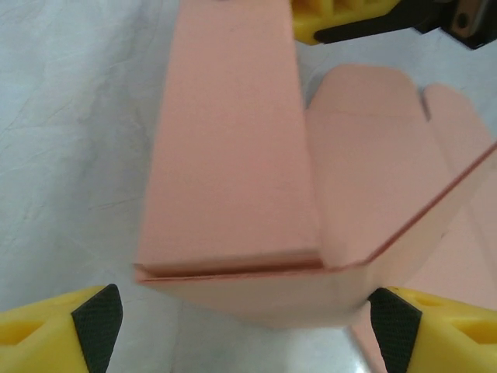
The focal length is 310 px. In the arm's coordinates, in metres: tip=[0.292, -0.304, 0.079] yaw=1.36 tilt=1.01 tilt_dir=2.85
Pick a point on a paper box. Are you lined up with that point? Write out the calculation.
Paper box: pixel (233, 155)
Going straight down, the gripper lands at: (246, 302)
Gap right in the picture ≈ -0.009 m
Gap up in the picture ≈ 0.026 m
Picture right, in the arm's axes = (cos(yaw), sin(yaw)) = (cos(1.36), sin(1.36)) = (0.209, 0.978)
Picture up, in the arm's axes = (-sin(yaw), cos(yaw)) = (-0.978, 0.209)
Move = gap right × picture right + gap up × picture up = -0.009 × (0.209, 0.978) + 0.026 × (-0.978, 0.209) = (-0.027, -0.003) m
Target = tip + move = (0.292, -0.304) + (-0.027, -0.003) = (0.265, -0.307) m
Length of the move = √((-0.027)² + (-0.003)²) = 0.027 m
Lined up (within 0.02 m)? 0.027 ≥ 0.02, so no
